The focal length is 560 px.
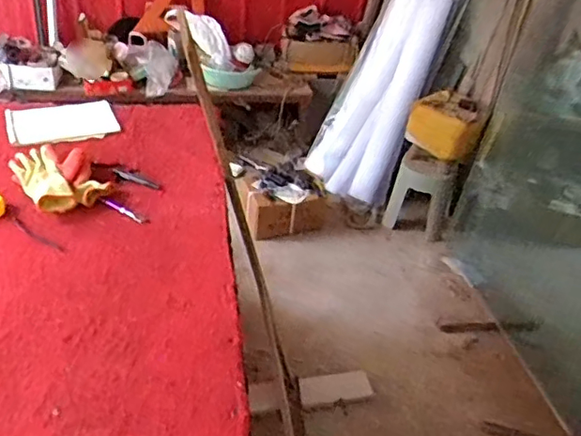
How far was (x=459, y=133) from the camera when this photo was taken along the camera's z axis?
2.678m

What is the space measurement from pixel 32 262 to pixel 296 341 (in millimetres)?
1124

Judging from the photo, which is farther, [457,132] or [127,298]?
[457,132]

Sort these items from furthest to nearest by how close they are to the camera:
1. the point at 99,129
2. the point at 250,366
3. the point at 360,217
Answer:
the point at 360,217, the point at 250,366, the point at 99,129

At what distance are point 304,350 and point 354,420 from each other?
289 mm

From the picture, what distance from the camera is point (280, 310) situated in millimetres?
2047

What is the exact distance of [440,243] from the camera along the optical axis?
2.672m

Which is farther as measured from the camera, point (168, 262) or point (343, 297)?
point (343, 297)

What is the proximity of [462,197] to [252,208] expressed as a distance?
1.065m

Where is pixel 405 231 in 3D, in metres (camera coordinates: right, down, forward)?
(0.546, 0.065, 2.694)

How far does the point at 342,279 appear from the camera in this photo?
7.669 ft

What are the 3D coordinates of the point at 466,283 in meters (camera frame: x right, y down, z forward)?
(0.749, 0.279, 2.422)

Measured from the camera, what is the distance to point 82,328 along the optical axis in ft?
2.845

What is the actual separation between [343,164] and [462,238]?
0.692 m

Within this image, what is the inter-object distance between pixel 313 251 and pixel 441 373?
739 mm

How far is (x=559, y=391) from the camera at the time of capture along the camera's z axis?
78.78 inches

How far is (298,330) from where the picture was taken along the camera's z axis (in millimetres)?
1997

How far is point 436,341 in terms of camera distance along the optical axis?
6.952ft

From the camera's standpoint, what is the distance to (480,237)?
2.791m

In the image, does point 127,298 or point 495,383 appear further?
point 495,383

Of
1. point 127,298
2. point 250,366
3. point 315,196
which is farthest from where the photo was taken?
point 315,196

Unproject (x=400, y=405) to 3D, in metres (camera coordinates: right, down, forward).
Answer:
(0.358, 0.613, 1.844)

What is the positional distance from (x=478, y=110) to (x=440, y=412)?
1371 millimetres
